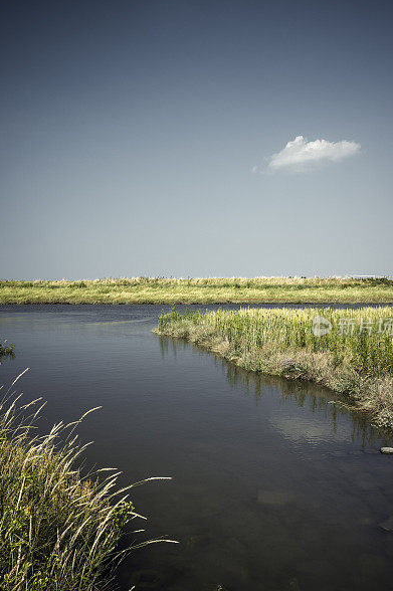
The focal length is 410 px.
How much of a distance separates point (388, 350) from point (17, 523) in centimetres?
1259

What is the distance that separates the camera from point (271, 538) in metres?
5.66

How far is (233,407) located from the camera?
1245 centimetres

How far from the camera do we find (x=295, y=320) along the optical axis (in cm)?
2081

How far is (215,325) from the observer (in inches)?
1017

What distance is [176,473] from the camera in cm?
783

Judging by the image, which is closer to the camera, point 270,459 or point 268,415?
point 270,459

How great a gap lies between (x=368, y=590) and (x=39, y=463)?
13.7ft

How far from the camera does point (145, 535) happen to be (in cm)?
578

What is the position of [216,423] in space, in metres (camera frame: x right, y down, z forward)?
(0.55, 3.48, 10.94)

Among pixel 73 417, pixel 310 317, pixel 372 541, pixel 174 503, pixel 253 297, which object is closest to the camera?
pixel 372 541

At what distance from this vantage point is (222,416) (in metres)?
11.6

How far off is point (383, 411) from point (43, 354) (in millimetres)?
17326

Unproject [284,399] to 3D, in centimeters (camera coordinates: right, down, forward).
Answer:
(293, 347, 1341)

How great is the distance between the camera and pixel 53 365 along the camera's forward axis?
18861mm

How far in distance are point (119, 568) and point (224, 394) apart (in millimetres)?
9182

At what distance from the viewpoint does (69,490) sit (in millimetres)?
5469

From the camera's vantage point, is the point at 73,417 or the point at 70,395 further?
the point at 70,395

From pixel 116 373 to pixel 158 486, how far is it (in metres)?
10.3

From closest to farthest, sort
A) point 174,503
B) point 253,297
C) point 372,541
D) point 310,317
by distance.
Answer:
point 372,541 → point 174,503 → point 310,317 → point 253,297

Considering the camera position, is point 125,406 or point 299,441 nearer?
point 299,441

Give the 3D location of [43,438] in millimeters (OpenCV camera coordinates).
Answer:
(-3279, 3100, 8747)

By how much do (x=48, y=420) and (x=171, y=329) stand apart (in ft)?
61.5
